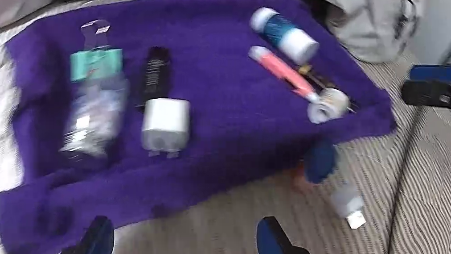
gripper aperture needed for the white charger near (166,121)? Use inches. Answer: Best guess: 1.2 inches.
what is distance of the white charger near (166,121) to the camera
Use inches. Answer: It's about 7.4 inches away.
